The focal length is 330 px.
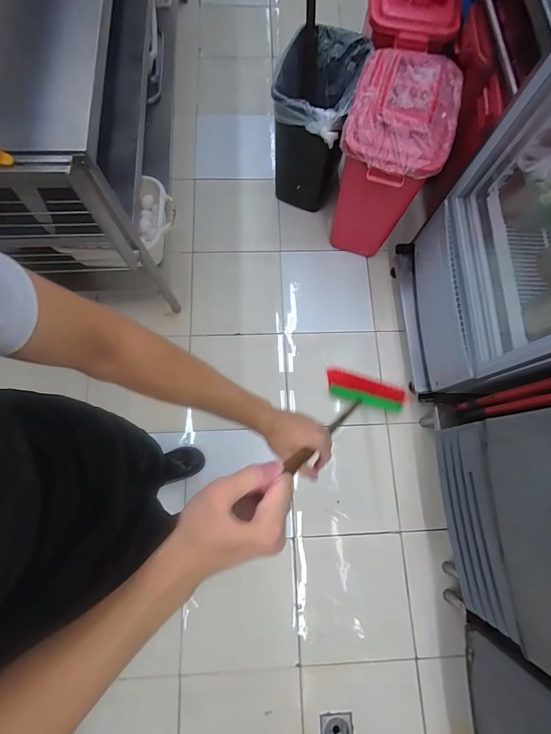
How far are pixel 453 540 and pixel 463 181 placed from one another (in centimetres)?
118.2

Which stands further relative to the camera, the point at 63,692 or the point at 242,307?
the point at 242,307

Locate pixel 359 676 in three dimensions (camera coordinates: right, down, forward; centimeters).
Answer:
(29.0, 106.4, 114.9)

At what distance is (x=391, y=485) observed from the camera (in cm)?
132.6

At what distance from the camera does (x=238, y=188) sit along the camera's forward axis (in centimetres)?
162.9

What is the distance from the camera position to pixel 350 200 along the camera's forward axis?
133.7cm

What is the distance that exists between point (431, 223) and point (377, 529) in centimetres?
121.1

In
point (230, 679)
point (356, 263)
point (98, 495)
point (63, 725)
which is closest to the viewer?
point (63, 725)

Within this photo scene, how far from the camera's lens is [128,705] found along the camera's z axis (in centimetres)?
112.0

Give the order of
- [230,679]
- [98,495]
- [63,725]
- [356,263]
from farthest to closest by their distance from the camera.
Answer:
[356,263] → [230,679] → [98,495] → [63,725]

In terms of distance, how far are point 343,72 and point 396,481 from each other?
1593 mm

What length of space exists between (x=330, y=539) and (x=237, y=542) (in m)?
1.14

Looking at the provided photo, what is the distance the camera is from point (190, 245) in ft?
5.10

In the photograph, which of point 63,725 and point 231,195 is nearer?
point 63,725

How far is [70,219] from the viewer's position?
77.1 cm

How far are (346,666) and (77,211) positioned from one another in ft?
5.26

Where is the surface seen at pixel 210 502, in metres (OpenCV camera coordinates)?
(-0.055, 0.115, 0.283)

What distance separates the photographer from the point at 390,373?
1482 mm

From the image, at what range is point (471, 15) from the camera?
1283 mm

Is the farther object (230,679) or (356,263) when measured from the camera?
(356,263)

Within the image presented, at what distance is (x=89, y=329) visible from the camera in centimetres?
33.1

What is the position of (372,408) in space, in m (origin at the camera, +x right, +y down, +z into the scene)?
(0.394, 0.168, 1.364)

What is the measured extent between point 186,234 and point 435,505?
1.58 metres
